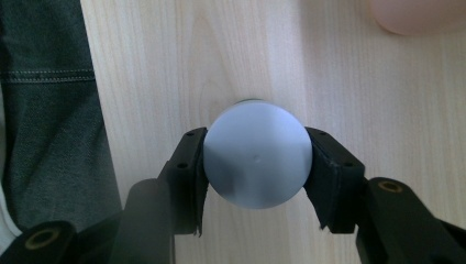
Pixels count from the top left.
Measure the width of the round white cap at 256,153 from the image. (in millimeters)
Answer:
34 millimeters.
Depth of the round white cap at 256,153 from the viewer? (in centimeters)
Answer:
7 centimeters.
